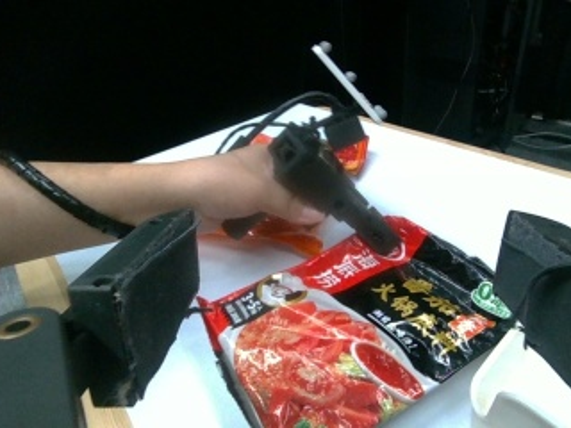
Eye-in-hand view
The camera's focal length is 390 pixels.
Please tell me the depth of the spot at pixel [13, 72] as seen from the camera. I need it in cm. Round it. About 103 cm.
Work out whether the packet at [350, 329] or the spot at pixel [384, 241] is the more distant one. The spot at pixel [384, 241].
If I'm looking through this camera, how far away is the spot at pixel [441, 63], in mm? About 1477 mm.
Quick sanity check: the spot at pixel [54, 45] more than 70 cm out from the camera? Yep.
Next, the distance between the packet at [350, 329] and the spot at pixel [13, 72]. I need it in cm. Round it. About 116 cm.
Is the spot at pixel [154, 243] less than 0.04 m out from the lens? Nope.
